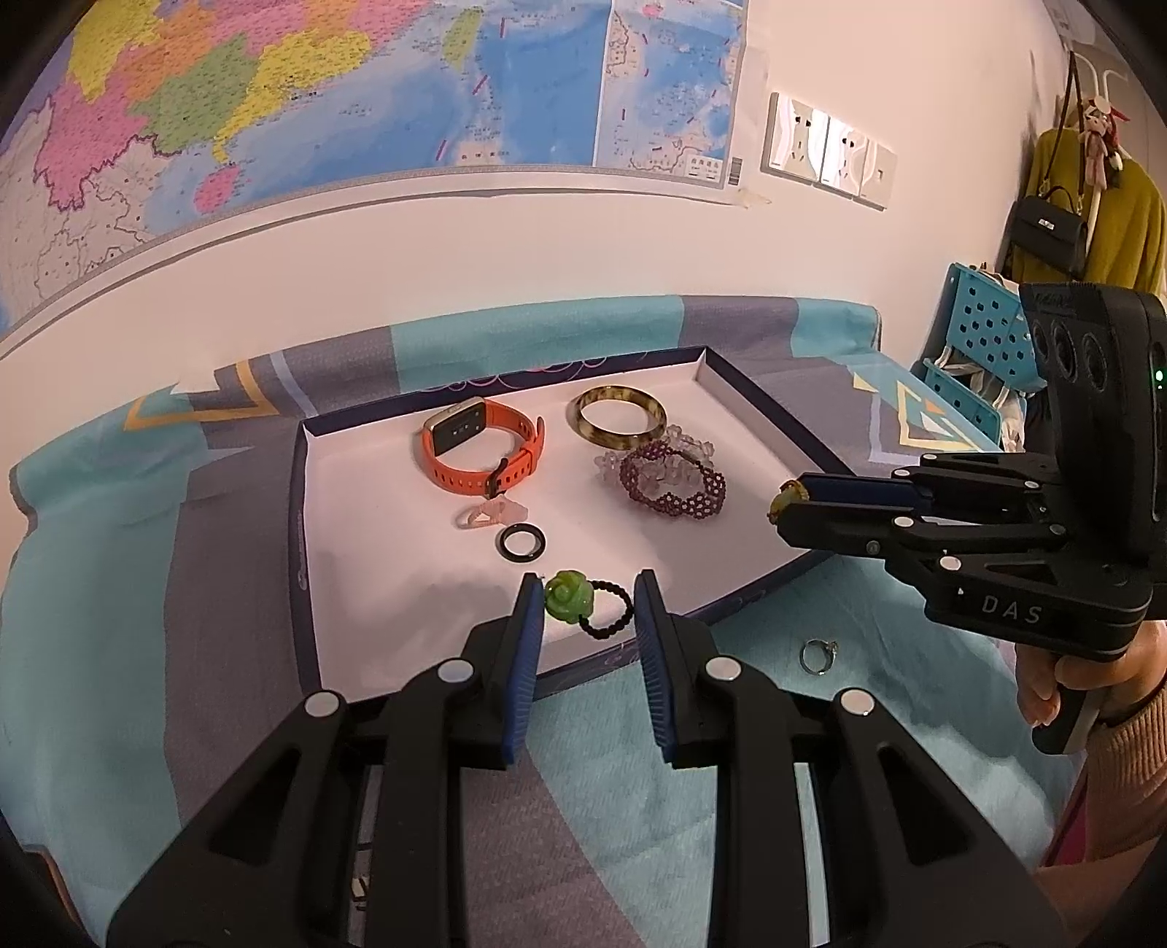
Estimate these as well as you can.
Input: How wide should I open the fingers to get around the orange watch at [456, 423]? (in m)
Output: 0.069
